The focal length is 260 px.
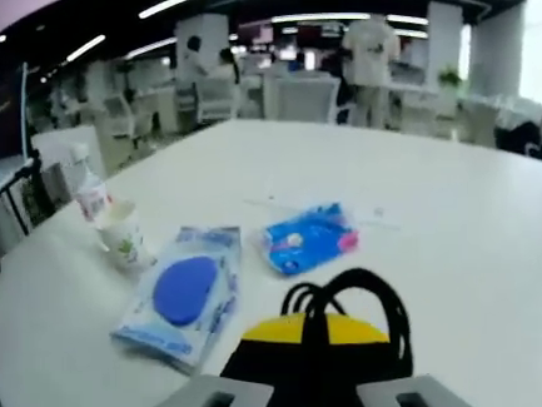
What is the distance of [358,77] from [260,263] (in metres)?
2.44

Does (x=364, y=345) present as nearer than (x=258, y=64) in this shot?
Yes

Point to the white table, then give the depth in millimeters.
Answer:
(502, 268), 267 millimeters

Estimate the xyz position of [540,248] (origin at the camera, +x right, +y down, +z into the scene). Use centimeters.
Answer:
(45.5, 8.4, 27.4)

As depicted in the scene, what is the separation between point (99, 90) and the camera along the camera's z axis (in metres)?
4.58

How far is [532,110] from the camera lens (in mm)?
2048

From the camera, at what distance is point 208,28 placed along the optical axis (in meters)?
4.75

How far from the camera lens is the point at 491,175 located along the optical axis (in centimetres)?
52.0

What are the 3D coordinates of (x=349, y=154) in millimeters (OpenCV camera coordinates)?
(208, -131, 676)

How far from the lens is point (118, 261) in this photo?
33.8 centimetres

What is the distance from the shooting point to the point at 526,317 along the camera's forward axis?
0.616ft

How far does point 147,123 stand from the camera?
3083 mm

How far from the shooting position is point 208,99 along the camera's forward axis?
9.548ft

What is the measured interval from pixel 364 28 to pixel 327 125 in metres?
1.80

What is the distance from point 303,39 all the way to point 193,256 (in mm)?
3271

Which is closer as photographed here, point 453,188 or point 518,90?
point 453,188

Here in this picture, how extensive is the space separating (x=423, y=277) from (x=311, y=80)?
58.32 inches

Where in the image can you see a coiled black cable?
[343,296]

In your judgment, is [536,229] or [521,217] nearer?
[536,229]
